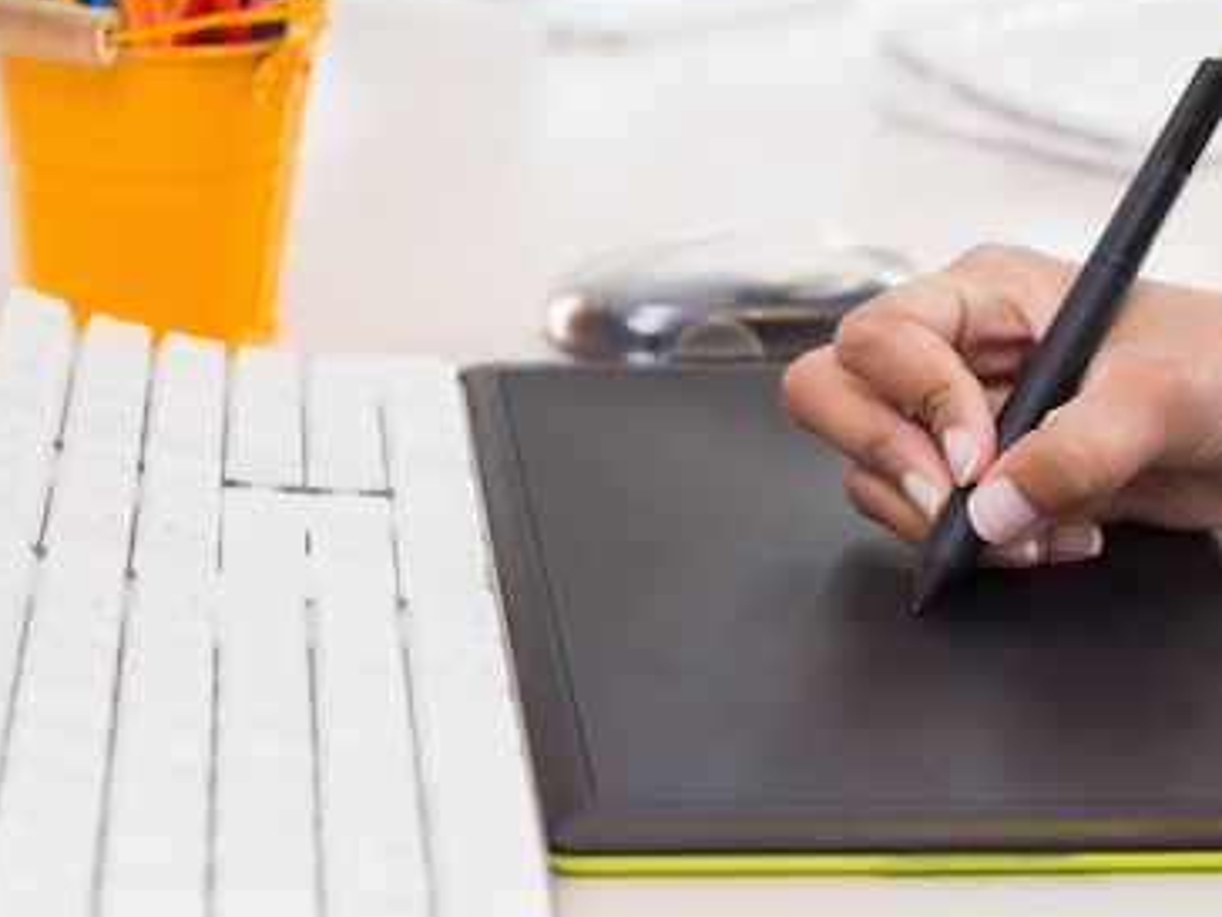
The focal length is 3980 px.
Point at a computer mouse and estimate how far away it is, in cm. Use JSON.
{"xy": [716, 297], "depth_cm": 116.6}
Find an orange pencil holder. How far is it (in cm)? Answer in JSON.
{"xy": [149, 152], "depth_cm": 113.7}
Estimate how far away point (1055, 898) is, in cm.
89.0
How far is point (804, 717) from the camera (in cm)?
93.8
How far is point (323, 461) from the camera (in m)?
1.023
